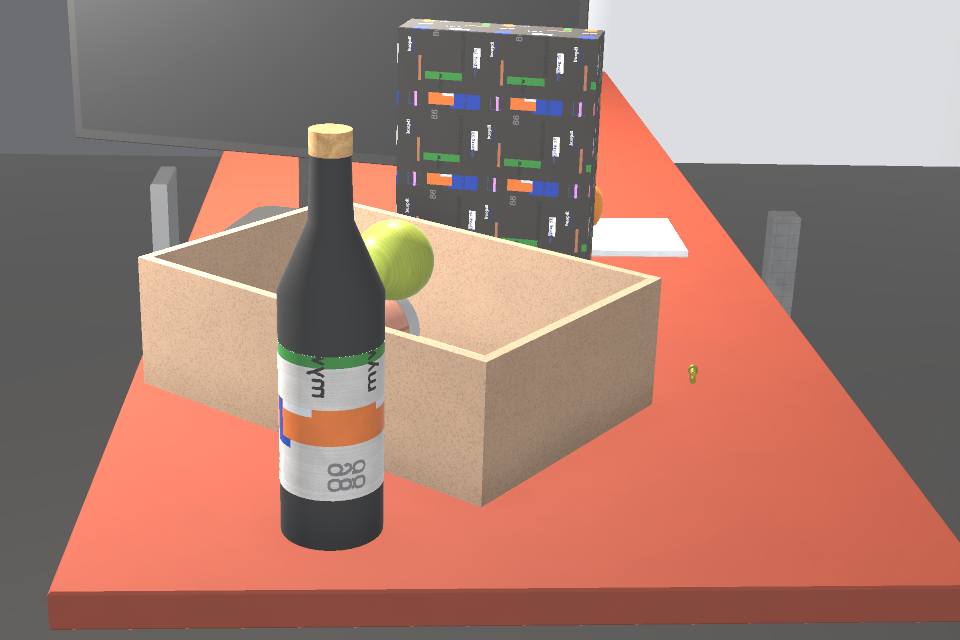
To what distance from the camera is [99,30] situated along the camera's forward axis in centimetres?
174.9

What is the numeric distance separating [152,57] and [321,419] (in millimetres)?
850

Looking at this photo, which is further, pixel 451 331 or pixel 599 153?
pixel 599 153

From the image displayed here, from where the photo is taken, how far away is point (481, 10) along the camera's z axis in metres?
1.64

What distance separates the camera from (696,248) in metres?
1.79

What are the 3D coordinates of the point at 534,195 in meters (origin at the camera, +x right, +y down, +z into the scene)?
(0.053, -0.120, 1.437)

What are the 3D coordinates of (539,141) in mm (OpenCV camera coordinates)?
(57, -170, 1418)

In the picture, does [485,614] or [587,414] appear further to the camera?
[587,414]

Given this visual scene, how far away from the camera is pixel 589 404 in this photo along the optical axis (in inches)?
48.96

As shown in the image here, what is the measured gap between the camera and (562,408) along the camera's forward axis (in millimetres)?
1208

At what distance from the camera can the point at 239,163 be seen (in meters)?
2.10

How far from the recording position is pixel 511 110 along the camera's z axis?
4.635 ft

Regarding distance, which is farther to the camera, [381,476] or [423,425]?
[423,425]

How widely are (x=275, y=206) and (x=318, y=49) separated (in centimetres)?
24.9

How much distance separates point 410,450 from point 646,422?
0.785 feet

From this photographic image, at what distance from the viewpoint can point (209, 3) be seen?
1.71 meters

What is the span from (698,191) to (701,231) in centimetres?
387.1

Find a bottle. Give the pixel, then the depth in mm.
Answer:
[331, 364], 1020 mm
